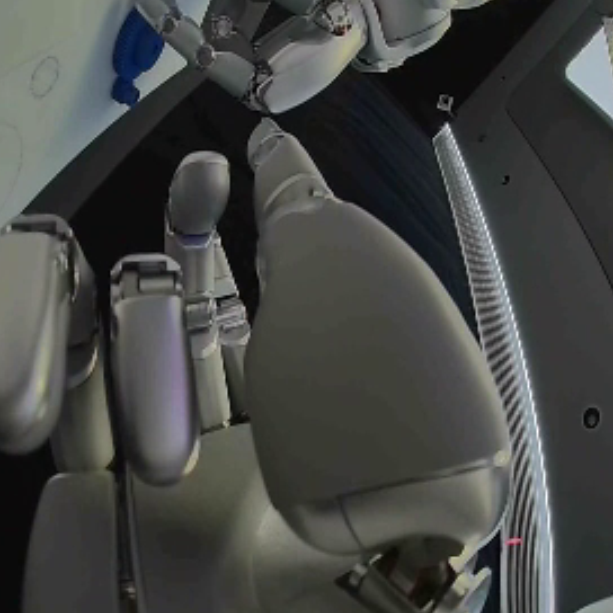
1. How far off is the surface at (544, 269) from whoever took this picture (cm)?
171.7 cm
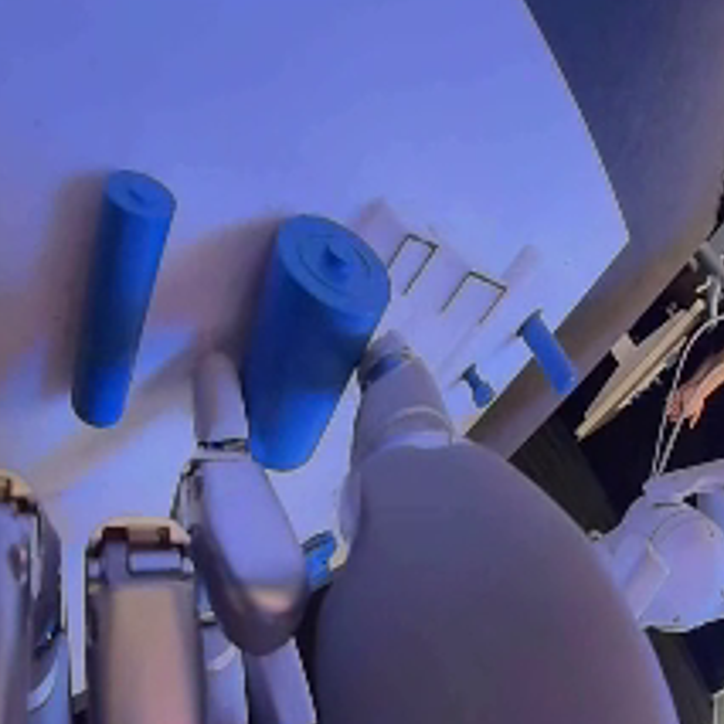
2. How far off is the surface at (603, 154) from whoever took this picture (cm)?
22.0 cm
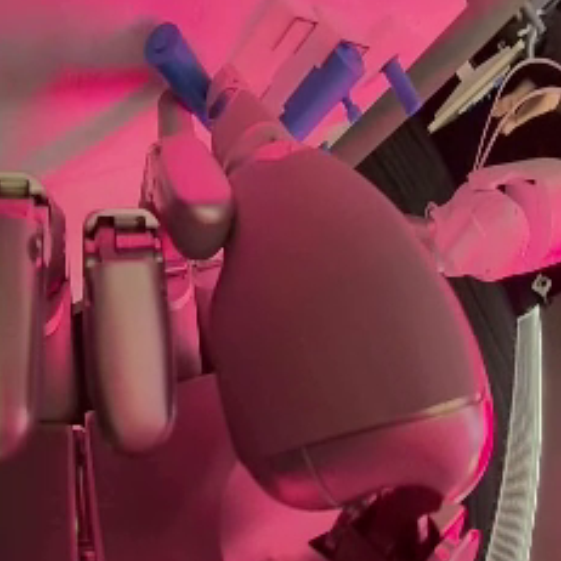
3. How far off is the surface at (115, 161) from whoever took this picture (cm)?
14.8 cm
